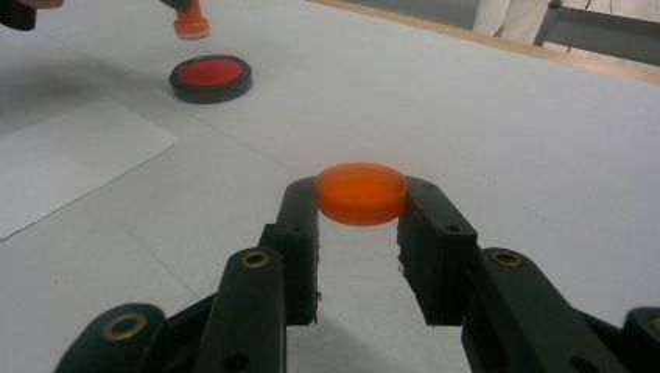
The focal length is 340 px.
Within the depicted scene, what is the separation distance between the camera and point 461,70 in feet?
1.067

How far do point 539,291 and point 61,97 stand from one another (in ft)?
1.159

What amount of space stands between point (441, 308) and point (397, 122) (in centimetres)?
20.1

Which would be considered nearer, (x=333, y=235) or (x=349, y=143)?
(x=333, y=235)

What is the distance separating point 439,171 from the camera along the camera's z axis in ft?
0.712

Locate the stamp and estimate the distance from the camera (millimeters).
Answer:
[190, 24], 249 millimeters

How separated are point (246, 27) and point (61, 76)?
19.8 centimetres

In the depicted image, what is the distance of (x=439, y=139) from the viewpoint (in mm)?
243

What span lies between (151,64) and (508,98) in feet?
1.087

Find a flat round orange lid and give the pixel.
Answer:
[360,191]

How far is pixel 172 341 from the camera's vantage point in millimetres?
61

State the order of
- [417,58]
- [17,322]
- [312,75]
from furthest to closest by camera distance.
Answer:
[417,58] > [312,75] > [17,322]

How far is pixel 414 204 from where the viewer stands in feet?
0.276

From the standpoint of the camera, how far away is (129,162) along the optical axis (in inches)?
8.67

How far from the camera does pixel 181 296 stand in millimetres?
152

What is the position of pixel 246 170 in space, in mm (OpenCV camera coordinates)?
(-53, -10, 216)

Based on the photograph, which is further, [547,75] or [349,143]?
[547,75]

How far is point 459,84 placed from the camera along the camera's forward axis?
0.997 ft

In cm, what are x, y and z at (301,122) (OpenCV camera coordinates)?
(-2.1, -4.9, 25.8)
